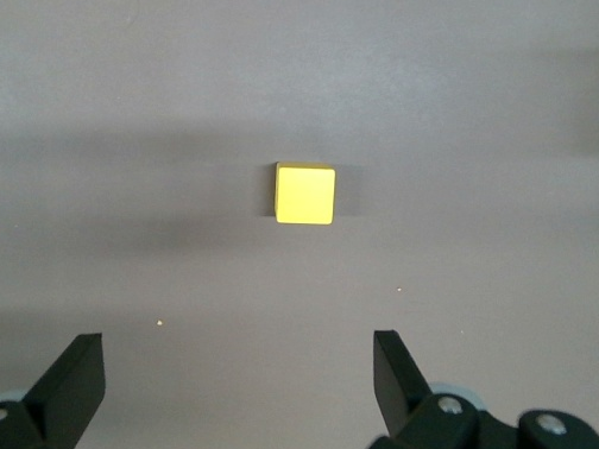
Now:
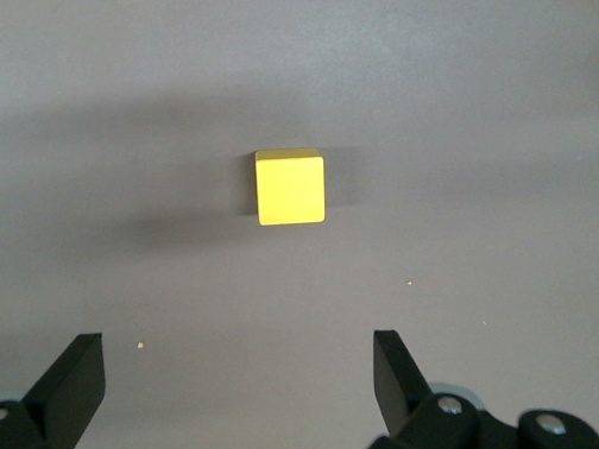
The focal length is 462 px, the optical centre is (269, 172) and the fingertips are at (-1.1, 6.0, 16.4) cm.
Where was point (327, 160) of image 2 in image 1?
[337, 174]
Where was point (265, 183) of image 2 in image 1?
[284, 187]
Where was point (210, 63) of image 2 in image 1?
[247, 85]
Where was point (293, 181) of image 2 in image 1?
[308, 187]
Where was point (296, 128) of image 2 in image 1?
[313, 146]
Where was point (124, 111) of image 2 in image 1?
[169, 118]
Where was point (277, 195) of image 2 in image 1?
[293, 198]
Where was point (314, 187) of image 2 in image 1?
[325, 194]
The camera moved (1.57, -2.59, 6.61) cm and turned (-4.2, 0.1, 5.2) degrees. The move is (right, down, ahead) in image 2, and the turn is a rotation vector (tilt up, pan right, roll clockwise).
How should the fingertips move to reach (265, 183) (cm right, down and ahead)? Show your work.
Same point in image 1: (284, 187)
Lens distortion: small
With the camera's turn undone = (284, 187) rotated by (4.2, -0.1, -5.2) degrees = (283, 152)
Parallax in y = 152 − 183 = -31 px
Pixels from centre = 152 − 172 = -20 px
Depth = (focal length × move down − pixels from centre × move ahead) ÷ parallax = (462 × (-2.59) − (-20) × 6.61) ÷ (-31) = (-1196.58 − (-132.2)) ÷ (-31) = -1064.38 ÷ (-31) = 34.3 cm
Right of the camera = (x − centre x) × depth ÷ focal length = (265 − 269) × 34.3 ÷ 462 = -0.3 cm
Down from the camera = (y − centre y) × depth ÷ focal length = (183 − 172) × 34.3 ÷ 462 = 0.8 cm
From the fingertips = (right, down, depth) − fingertips = (-0.3, 0.8, 34.3) − (-1.1, 6.0, 16.4) = (0.8, -5.2, 17.9) cm
Would closing now pinch that exact spot? no
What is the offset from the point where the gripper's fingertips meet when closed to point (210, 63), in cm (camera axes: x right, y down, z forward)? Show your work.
Same point in image 1: (247, 85)
Lens distortion: small
With the camera's turn undone = (247, 85) rotated by (4.2, -0.1, -5.2) degrees = (236, 52)
Parallax in x = 236 − 210 = 26 px
Pixels from centre = 236 − 269 = -33 px
Depth = (focal length × move right − pixels from centre × move ahead) ÷ parallax = (462 × 1.57 − (-33) × 6.61) ÷ 26 = (725.34 − (-218.13)) ÷ 26 = 943.47 ÷ 26 = 36.3 cm
Right of the camera = (x − centre x) × depth ÷ focal length = (210 − 269) × 36.3 ÷ 462 = -4.6 cm
Down from the camera = (y − centre y) × depth ÷ focal length = (63 − 172) × 36.3 ÷ 462 = -8.6 cm
From the fingertips = (right, down, depth) − fingertips = (-4.6, -8.6, 36.3) − (-1.1, 6.0, 16.4) = (-3.5, -14.6, 19.9) cm
Would closing now pinch that exact spot? no
